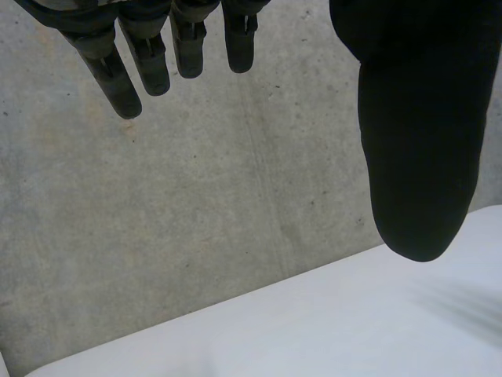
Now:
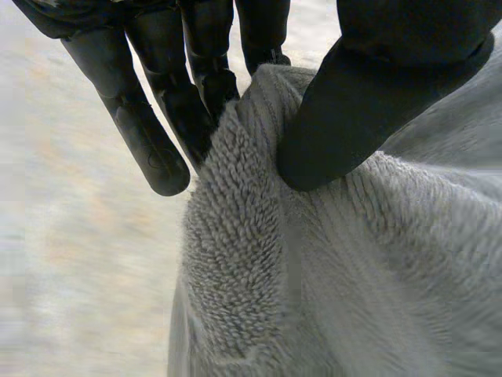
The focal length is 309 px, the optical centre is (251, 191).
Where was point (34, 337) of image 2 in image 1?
[33, 211]
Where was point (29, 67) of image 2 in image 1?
out of view
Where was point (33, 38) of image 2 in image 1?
out of view
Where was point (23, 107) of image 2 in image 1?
out of view
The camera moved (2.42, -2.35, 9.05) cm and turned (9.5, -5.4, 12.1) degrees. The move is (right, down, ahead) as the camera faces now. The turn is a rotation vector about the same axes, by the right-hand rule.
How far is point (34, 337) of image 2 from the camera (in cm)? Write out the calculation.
In image 1: (33, 211)
Lens distortion: small
With the camera's turn undone = (33, 211) rotated by (-9.5, 5.4, -12.1) degrees = (81, 302)
Shift in x = 81 - 34 = 47 px
Pixels from centre = 81 - 251 = -170 px
Depth = (focal length * move right - pixels from centre * move ahead) / shift = (309 * 2.42 - (-170) * 9.05) / 47 = (747.78 - (-1538.5)) / 47 = 2286.28 / 47 = 48.6 cm
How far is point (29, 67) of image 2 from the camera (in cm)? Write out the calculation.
In image 1: out of view, so can't triangulate
Estimated depth ~ 54.9 cm
